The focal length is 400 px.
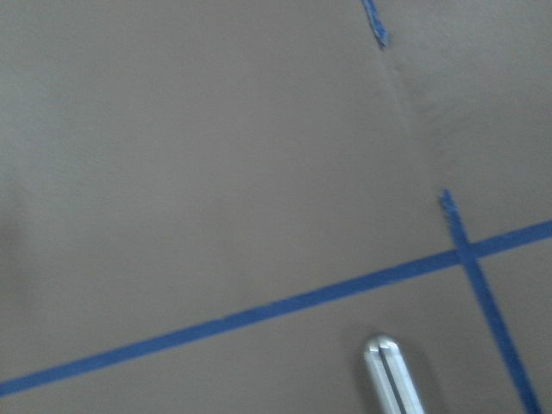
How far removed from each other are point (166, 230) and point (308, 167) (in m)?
0.111

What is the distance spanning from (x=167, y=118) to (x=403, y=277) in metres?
0.202

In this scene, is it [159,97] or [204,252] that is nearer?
[204,252]

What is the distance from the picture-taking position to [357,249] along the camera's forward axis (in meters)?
0.263

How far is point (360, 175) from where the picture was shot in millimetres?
271

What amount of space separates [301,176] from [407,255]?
3.44 inches

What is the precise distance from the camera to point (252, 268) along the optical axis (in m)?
0.273

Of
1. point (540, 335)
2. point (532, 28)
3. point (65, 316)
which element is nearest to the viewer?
point (540, 335)

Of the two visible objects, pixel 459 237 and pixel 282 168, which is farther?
pixel 282 168

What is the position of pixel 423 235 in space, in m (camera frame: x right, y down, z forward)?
(0.094, 0.017, 0.258)

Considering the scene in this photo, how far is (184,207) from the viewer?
289mm

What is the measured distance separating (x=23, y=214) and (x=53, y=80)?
110 millimetres

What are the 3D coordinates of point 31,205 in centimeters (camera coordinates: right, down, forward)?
(-19.0, -0.3, 31.1)

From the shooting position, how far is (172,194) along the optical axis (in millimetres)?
292

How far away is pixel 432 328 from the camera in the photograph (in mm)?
248

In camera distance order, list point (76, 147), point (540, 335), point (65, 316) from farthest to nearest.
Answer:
1. point (76, 147)
2. point (65, 316)
3. point (540, 335)

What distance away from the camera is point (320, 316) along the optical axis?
0.856ft

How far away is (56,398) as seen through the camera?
0.284 metres

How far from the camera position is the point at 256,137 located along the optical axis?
287 mm

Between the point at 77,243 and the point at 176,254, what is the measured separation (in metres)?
0.079

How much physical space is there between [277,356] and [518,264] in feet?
0.529

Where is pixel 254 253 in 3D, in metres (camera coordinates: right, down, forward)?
(-0.015, 0.030, 0.275)

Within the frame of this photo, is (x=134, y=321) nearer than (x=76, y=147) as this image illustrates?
Yes
